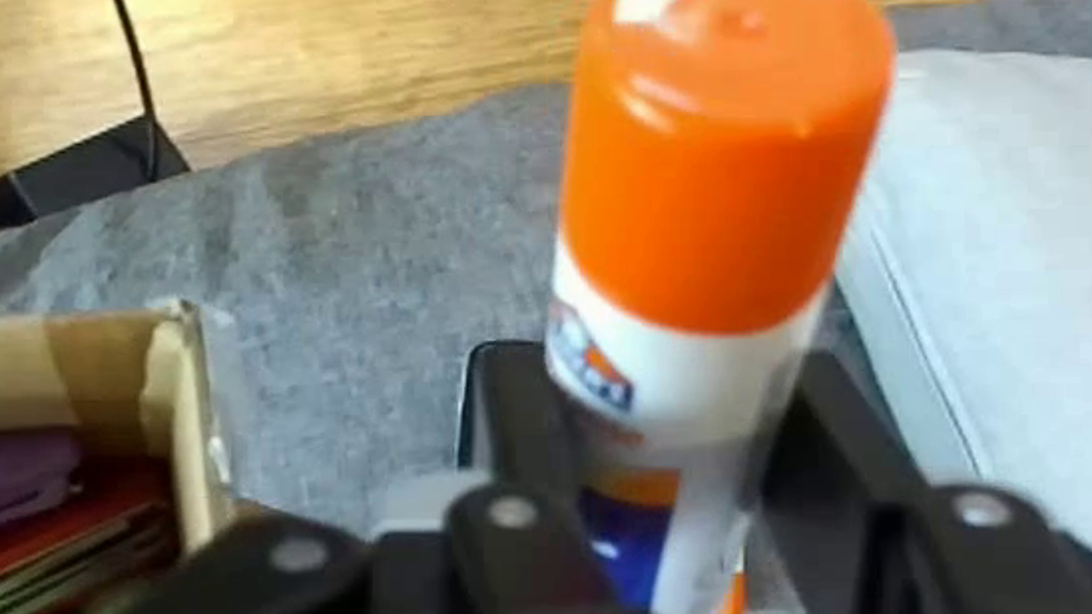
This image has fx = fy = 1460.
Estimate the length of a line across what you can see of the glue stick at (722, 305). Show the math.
Actual size ~ 2.6 cm
Edge pixels: (556, 257), (812, 332)
Size in the image = sqrt((812 - 556)**2 + (332 - 257)**2) = 267 px
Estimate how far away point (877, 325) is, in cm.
77.6
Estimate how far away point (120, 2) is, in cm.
146.7
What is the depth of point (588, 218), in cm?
13.6
